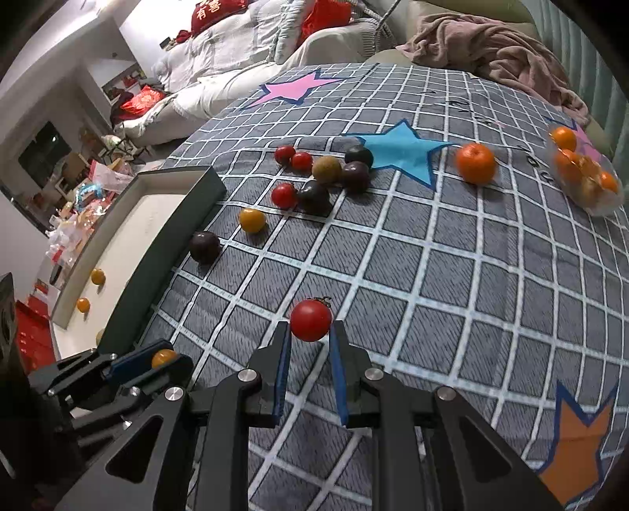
(1) For someone behind the camera facing the same way, is the brownish-yellow round fruit seen at (164, 355) on their left-hand side?
Solution: Yes
(2) Supposing the image were spun a quarter turn four times, would the brownish-yellow round fruit seen at (164, 355) lie to the right or left of the red cherry tomato seen at (311, 316)?
Solution: Left
